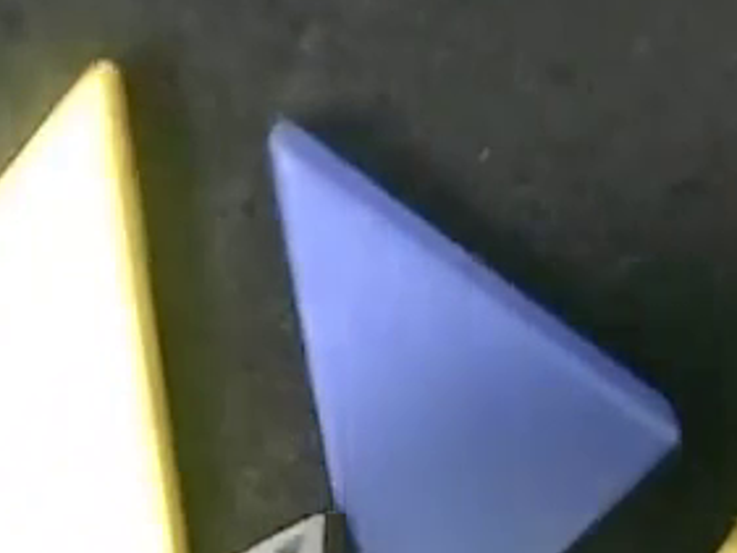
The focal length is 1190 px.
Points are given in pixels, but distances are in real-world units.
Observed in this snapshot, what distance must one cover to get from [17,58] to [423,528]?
57 millimetres

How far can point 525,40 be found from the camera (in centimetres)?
10.5

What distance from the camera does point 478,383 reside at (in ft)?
0.357

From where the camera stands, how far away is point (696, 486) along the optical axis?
0.402 ft

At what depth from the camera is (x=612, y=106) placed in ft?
0.350

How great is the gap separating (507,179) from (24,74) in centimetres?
4.4

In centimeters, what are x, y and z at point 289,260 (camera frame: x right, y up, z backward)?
(-0.7, 0.1, -11.4)

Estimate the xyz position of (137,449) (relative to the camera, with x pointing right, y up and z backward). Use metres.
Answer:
(-0.022, -0.017, -0.114)

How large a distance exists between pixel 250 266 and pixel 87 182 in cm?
1.7

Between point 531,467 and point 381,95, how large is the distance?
0.122 feet

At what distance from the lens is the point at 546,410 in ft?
0.359

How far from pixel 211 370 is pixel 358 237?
0.080ft

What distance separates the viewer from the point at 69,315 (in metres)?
0.111

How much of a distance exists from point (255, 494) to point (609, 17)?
0.059 m

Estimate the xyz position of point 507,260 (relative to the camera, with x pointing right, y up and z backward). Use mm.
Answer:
(13, 1, -113)

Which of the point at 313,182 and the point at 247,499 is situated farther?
the point at 247,499

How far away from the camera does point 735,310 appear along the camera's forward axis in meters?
0.114

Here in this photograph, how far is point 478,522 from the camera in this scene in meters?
0.115

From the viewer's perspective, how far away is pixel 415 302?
106mm
